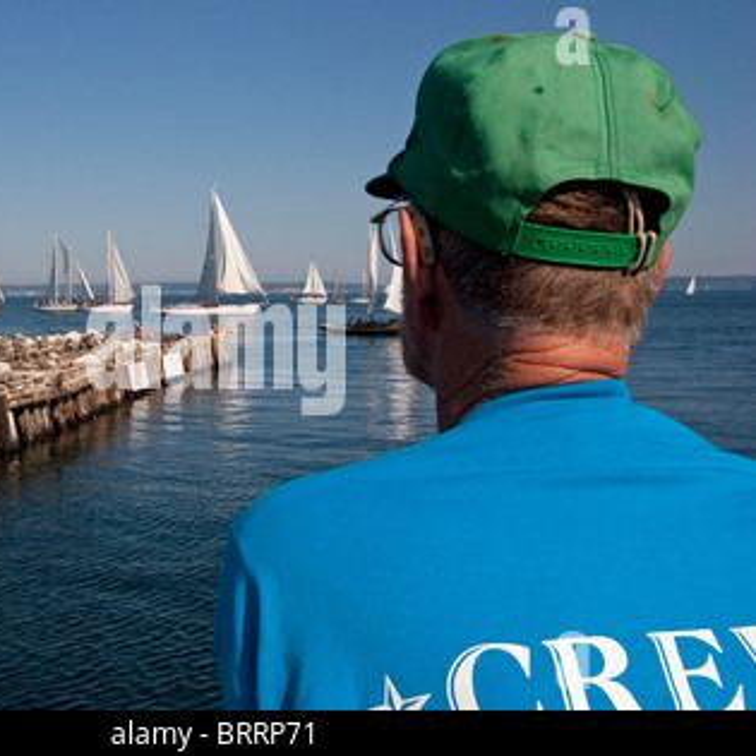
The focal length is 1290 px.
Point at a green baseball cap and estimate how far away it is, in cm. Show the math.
Pixel: (543, 142)
Opposite edges: (409, 142), (697, 145)
Size in the image = sqrt((697 - 409)^2 + (145 - 142)^2) = 288 px
True size: about 20.1 cm
Depth = focal length * true size / size in the image = 1290 * 20.1 / 288 = 90.0 cm
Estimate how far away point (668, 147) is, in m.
0.909
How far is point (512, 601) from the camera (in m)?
0.867
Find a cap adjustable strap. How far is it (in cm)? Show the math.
Pixel: (594, 243)
Opposite edges: (517, 246), (658, 241)
Size in the image = sqrt((658 - 517)^2 + (246 - 241)^2) = 141 px
True size: about 9.9 cm
Depth = focal length * true size / size in the image = 1290 * 9.9 / 141 = 90.6 cm
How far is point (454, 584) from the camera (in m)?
0.868
